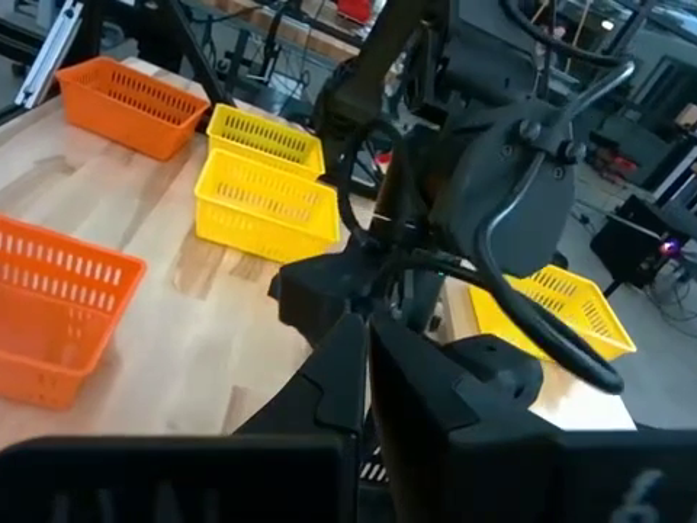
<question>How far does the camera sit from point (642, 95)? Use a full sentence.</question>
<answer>Point (642, 95) is at a depth of 411.8 cm.</answer>
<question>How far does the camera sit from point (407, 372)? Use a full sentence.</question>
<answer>Point (407, 372) is at a depth of 7.6 cm.</answer>
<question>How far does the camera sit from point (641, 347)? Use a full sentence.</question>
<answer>Point (641, 347) is at a depth of 259.1 cm.</answer>
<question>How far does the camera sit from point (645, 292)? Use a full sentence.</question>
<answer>Point (645, 292) is at a depth of 325.9 cm.</answer>
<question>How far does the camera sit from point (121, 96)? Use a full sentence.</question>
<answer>Point (121, 96) is at a depth of 61.7 cm.</answer>
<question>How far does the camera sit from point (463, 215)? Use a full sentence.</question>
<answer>Point (463, 215) is at a depth of 20.4 cm.</answer>
